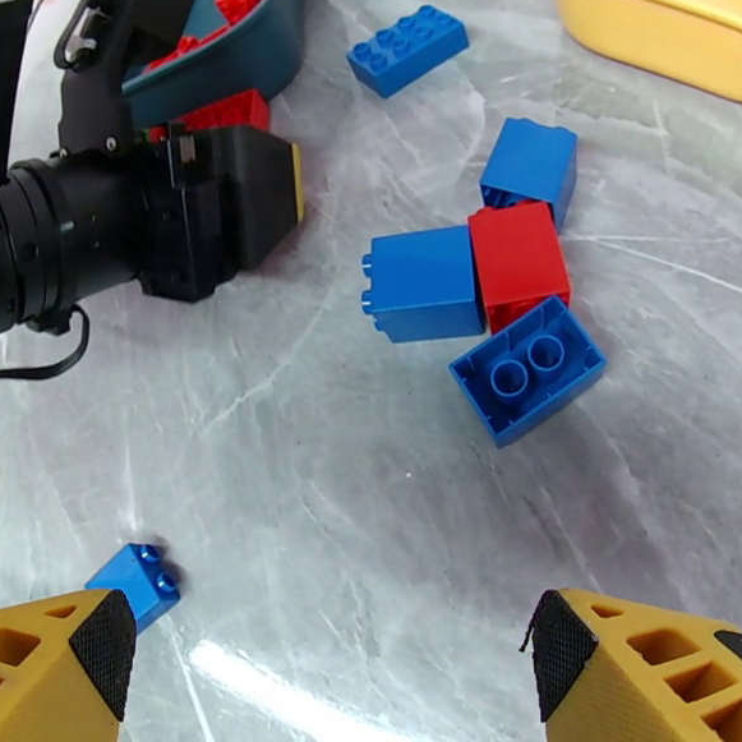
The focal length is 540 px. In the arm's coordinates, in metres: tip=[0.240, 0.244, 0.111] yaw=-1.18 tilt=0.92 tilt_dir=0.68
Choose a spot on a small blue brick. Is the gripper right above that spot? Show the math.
Small blue brick: pixel (134, 574)
Spot straight below the gripper: (438, 594)
Error right in the image ≈ -0.128 m
Error up in the image ≈ 0.005 m
Image right, in the arm's axes = (cos(yaw), sin(yaw)) = (cos(-1.18), sin(-1.18)) = (0.381, -0.925)
Image up, in the arm's axes = (-sin(yaw), cos(yaw)) = (0.925, 0.381)
Move = error right * image right + error up * image up = -0.128 * (0.381, -0.925) + 0.005 * (0.925, 0.381) = (-0.044, 0.120) m
New position = tip + move = (0.240, 0.244) + (-0.044, 0.120) = (0.196, 0.364) m
Length of the move = sqrt((-0.044)^2 + 0.120^2) = 0.128 m
Lined up (within 0.02 m)? 0.128 >= 0.02, so no
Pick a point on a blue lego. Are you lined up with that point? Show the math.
Blue lego: pixel (531, 164)
Spot straight below the gripper: (438, 594)
Error right in the image ≈ 0.057 m
Error up in the image ≈ 0.153 m
Image right, in the arm's axes = (cos(yaw), sin(yaw)) = (cos(-1.18), sin(-1.18)) = (0.381, -0.925)
Image up, in the arm's axes = (-sin(yaw), cos(yaw)) = (0.925, 0.381)
Move = error right * image right + error up * image up = 0.057 * (0.381, -0.925) + 0.153 * (0.925, 0.381) = (0.163, 0.006) m
New position = tip + move = (0.240, 0.244) + (0.163, 0.006) = (0.403, 0.250) m
Length of the move = sqrt(0.163^2 + 0.006^2) = 0.163 m
Lined up (within 0.02 m)? 0.163 >= 0.02, so no
